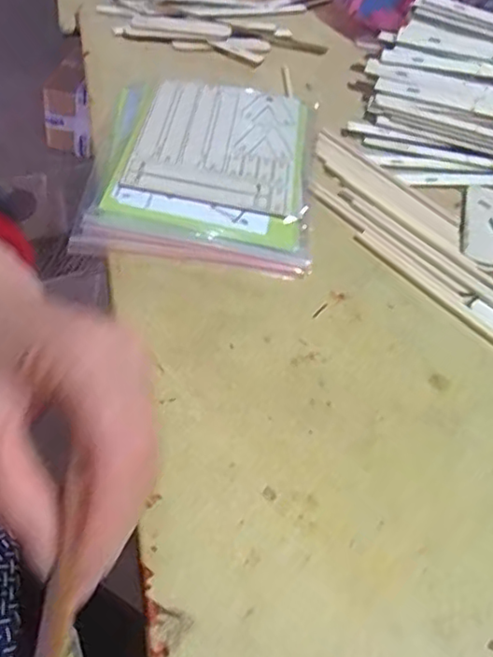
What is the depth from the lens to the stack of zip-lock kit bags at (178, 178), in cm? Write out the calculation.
Edges: (70, 238), (306, 236)
True size across the line of sight ~ 18.8 cm
Size in the image = sqrt((306 - 70)**2 + (238 - 236)**2) = 236 px
Focal length ~ 630 px
Depth = focal length * true size / size in the image = 630 * 18.8 / 236 = 50.2 cm
